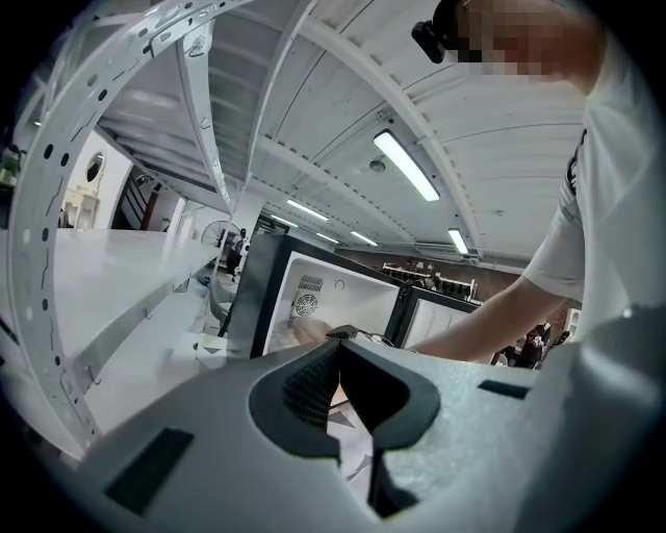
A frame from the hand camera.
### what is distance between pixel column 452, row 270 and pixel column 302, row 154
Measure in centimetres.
The segment joining pixel column 452, row 270 and pixel column 302, row 154 has a length of 451.7 centimetres.

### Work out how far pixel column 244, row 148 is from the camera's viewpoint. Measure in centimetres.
Looking through the camera, pixel column 244, row 148 is about 88.6 centimetres away.

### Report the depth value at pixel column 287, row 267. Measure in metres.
From where the picture was taken, pixel column 287, row 267 is about 0.252 metres away.

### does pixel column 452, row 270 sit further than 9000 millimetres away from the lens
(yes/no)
no

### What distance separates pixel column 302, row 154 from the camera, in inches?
In camera coordinates, pixel column 302, row 154 has a depth of 92.3 inches.

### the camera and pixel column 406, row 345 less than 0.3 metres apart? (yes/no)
no

